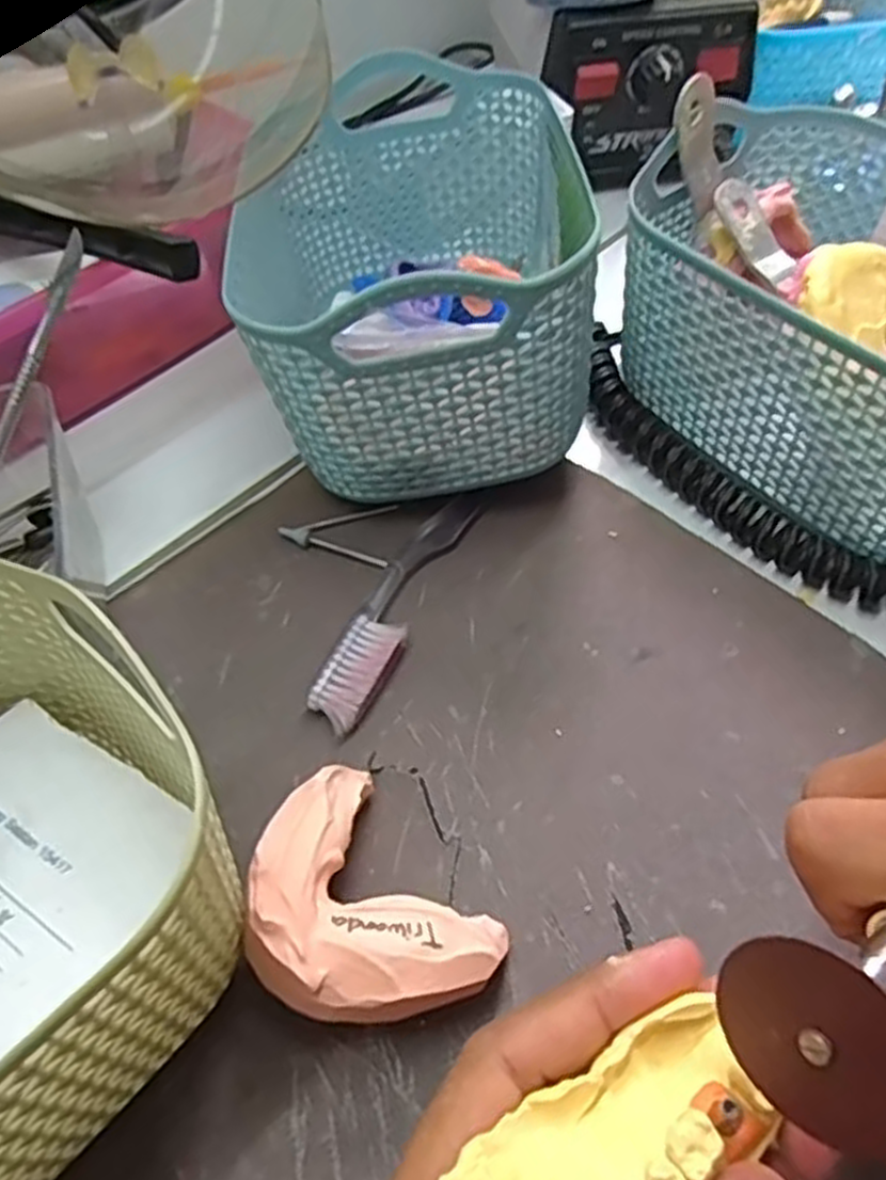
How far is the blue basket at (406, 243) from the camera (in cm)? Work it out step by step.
Edges: (409, 52), (409, 499)
True size ~ 16.9 cm
Size in pixels = 499 - 52 = 447 px
Focal length ~ 840 px
Depth = focal length * true size / size in pixels = 840 * 16.9 / 447 = 31.8 cm
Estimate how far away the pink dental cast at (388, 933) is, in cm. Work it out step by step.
Edges: (296, 788), (476, 994)
True size ~ 6.9 cm
Size in pixels = sqrt((476 - 296)**2 + (994 - 788)**2) = 274 px
Depth = focal length * true size / size in pixels = 840 * 6.9 / 274 = 21.2 cm
